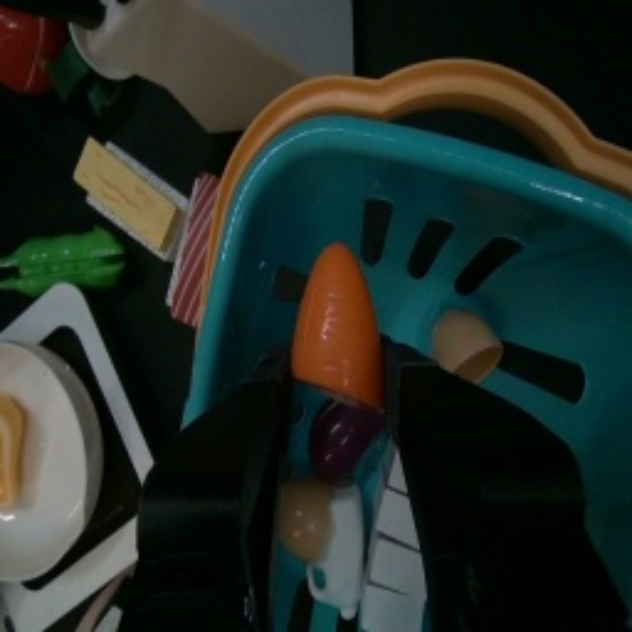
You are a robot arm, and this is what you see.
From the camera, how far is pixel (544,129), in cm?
About 14.6 centimeters from the camera.
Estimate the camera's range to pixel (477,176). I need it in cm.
Roughly 14.5 centimeters.
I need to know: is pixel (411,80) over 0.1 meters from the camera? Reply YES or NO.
YES
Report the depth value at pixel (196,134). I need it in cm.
27.6 centimeters or so.
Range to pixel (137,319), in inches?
I'd estimate 11.3 inches.
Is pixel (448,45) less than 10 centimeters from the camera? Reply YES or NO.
NO
